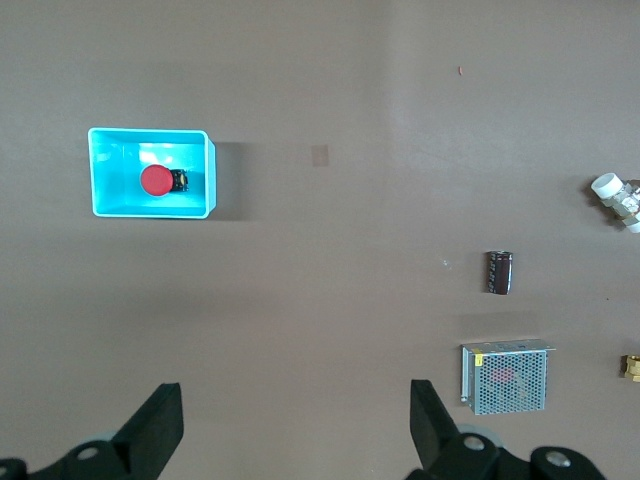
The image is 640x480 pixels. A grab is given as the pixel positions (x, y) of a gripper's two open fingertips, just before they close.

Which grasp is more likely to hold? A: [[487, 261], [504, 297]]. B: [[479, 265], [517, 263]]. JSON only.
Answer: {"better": "B", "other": "slips"}

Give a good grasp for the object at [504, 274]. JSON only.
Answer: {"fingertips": [[493, 244], [500, 297]]}

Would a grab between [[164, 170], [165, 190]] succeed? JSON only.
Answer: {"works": false, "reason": "too_narrow"}

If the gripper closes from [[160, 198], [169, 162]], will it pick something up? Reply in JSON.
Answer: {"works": true}

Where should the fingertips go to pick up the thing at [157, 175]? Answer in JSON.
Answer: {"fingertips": [[164, 158], [164, 202]]}

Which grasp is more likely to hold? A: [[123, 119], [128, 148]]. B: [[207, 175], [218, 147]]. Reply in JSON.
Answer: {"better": "A", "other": "finger_hits_object"}

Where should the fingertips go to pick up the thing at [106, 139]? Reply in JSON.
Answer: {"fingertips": [[159, 124], [159, 145]]}

